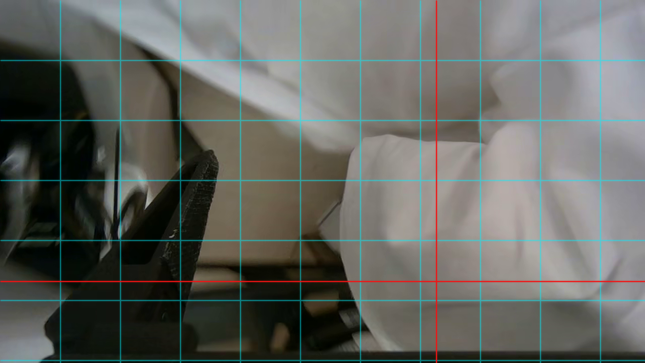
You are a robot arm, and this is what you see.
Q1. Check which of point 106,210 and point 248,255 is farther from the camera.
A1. point 248,255

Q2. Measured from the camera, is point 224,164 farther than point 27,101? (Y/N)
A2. Y

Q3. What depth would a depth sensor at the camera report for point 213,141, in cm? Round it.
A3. 68

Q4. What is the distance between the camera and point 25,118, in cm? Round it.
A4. 37

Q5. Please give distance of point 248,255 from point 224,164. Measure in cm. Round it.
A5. 30

